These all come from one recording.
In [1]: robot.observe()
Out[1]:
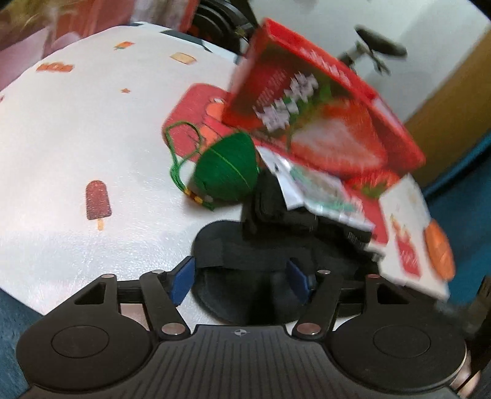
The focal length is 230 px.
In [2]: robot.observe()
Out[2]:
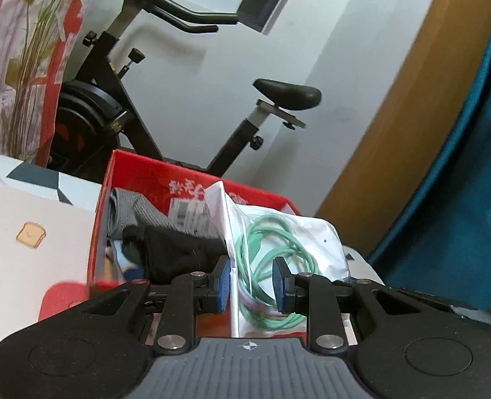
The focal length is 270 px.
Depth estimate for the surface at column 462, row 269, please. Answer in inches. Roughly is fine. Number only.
18
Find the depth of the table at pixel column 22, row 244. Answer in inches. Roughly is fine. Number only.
10
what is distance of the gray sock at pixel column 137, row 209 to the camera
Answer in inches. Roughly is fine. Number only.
14
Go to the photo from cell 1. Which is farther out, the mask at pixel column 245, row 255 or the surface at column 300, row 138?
surface at column 300, row 138
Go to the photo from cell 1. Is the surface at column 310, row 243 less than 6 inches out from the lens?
no
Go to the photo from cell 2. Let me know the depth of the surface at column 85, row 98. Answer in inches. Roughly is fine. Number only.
28
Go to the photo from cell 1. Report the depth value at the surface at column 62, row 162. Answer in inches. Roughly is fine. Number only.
6
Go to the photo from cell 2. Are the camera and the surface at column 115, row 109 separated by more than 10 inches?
yes
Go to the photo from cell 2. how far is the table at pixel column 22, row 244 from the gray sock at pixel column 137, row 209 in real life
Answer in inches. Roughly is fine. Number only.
7
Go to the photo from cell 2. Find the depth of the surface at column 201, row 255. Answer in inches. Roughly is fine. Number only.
12
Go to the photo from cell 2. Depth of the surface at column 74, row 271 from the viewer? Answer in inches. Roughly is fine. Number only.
11
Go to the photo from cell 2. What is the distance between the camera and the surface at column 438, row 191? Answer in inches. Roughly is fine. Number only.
31
